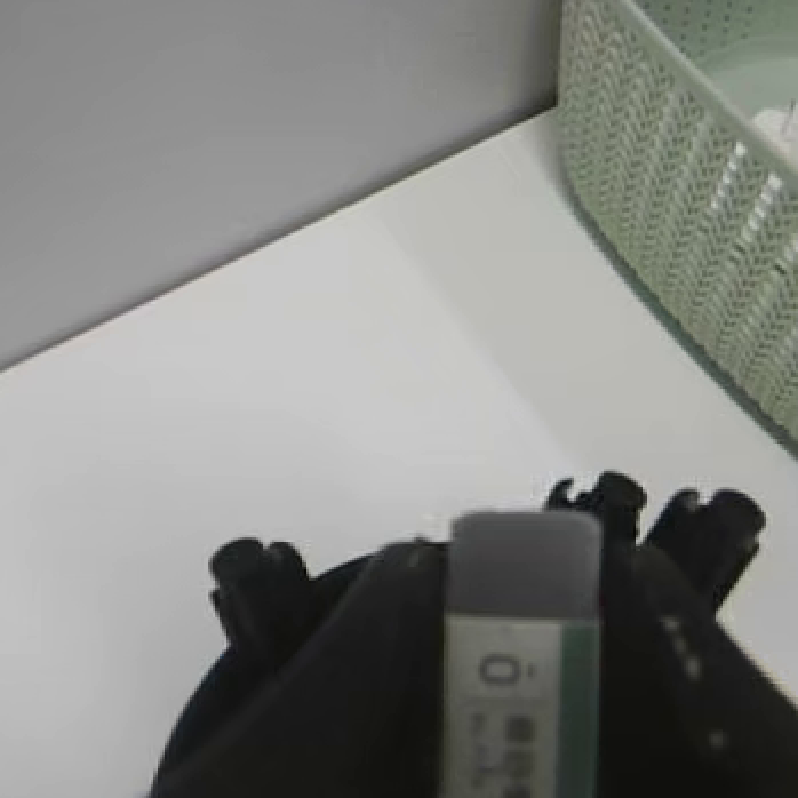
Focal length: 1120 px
Is the eraser at <524, 723> less than 38mm from the gripper's fingertips? Reply YES or NO. YES
